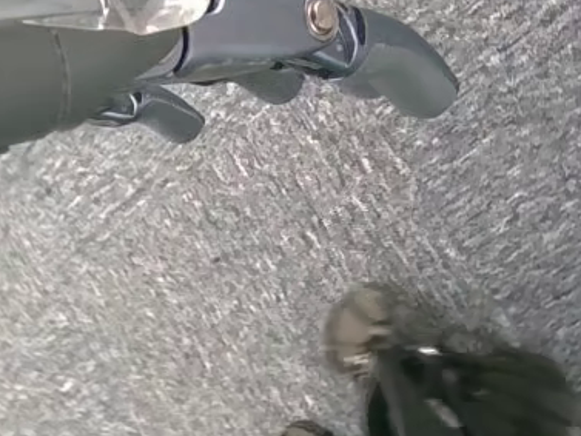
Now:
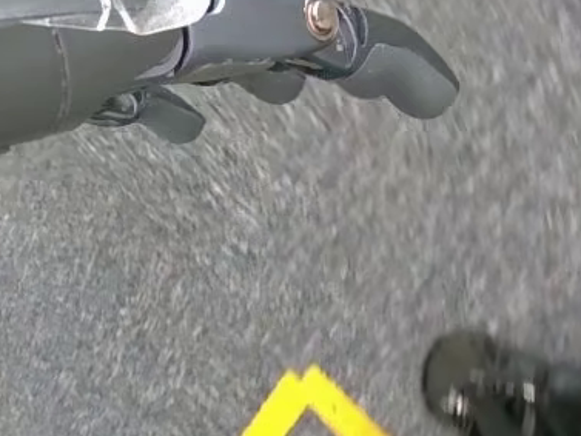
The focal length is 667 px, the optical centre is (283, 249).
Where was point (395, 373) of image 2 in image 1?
[301, 340]
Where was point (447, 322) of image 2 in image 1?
[349, 292]
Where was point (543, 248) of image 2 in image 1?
[436, 222]
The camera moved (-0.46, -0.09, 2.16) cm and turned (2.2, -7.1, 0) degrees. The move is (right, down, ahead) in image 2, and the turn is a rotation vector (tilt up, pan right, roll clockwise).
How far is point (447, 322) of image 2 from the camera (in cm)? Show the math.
Match in image 1: (349, 292)
Lens distortion: small
With the camera's turn undone = (349, 292) rotated by (-2.2, 7.1, 0) degrees = (434, 319)
Parallax in x = 434 - 447 = -13 px
Pixels from centre = 434 - 283 = 151 px
Depth = (focal length × move right - pixels from centre × move ahead) / parallax = (667 × (-0.46) - 151 × 2.16) / (-13) = (-306.82 - 326.16) / (-13) = -632.98 / (-13) = 48.7 cm
